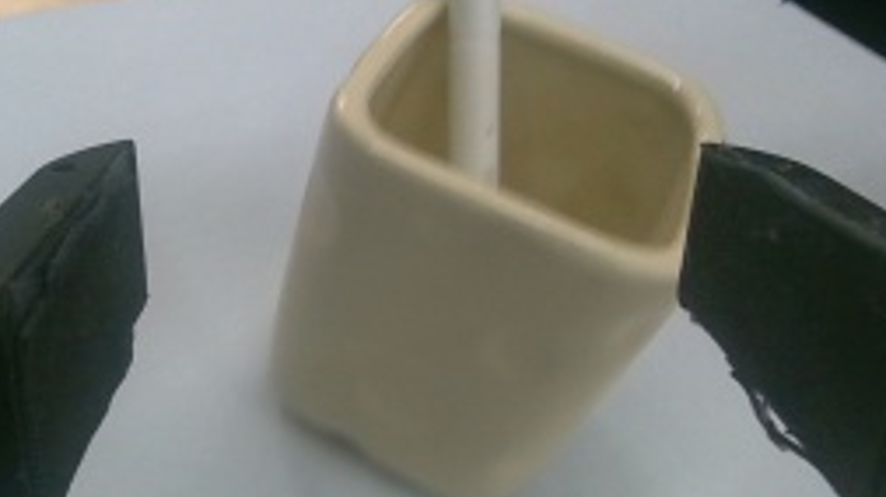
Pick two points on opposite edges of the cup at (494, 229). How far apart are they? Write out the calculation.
Physical span ≈ 12.8 cm
Endpoints: (422, 483), (555, 19)
Span in pixels = √((555 − 422)² + (483 − 19)²) = 483 px
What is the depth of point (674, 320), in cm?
28.2
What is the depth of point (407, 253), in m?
0.158
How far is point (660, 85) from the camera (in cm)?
19.0
